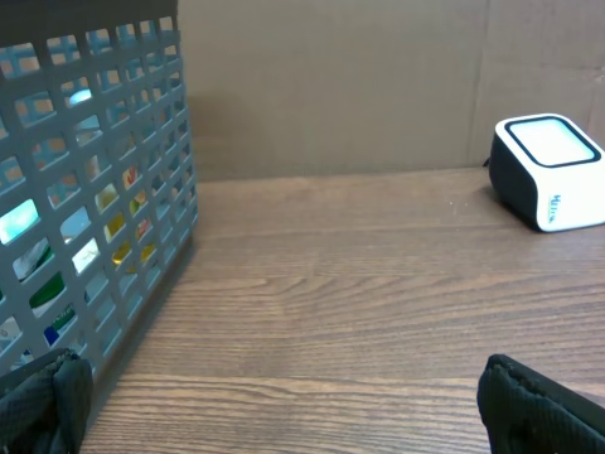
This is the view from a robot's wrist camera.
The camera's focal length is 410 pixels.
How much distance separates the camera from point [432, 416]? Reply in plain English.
About 10.5in.
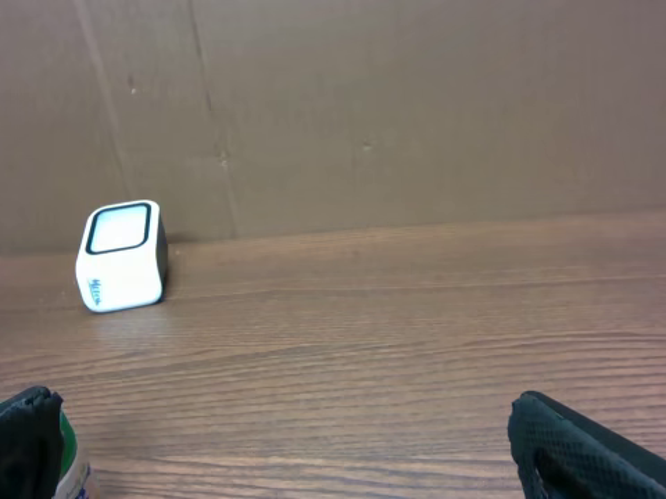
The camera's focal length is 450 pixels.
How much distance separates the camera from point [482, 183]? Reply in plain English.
About 23.7in.
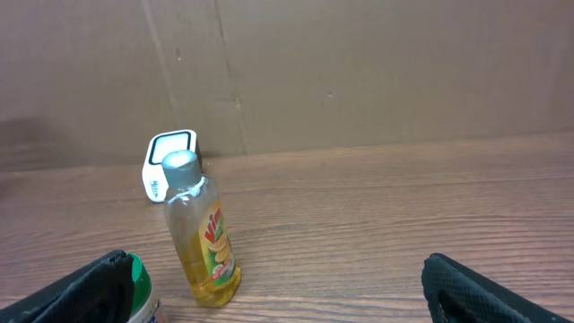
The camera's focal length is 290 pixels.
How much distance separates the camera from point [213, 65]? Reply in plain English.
About 22.8in.
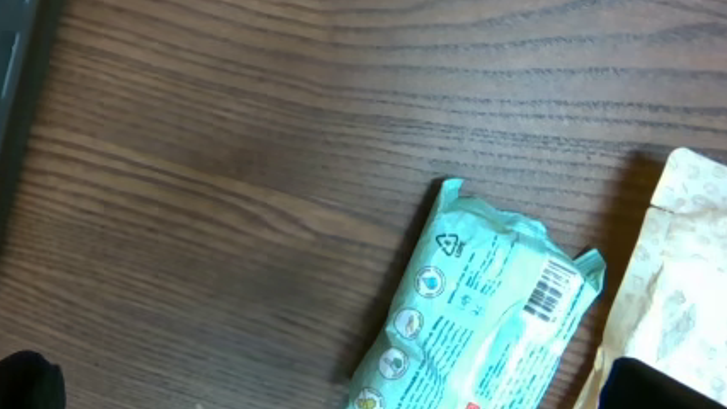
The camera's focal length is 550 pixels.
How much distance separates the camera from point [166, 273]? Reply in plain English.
About 10.0in.
